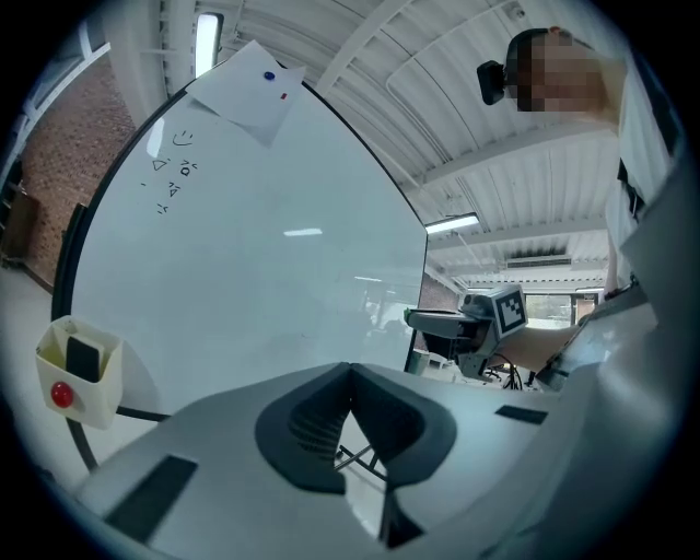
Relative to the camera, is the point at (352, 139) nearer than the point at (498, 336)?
nope
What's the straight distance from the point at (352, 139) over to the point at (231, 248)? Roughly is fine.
52 centimeters
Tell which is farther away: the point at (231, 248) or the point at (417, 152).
the point at (417, 152)
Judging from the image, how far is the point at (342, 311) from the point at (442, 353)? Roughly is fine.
28 centimeters
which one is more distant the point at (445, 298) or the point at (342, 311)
the point at (445, 298)
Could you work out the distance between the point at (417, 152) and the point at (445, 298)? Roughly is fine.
430 centimeters
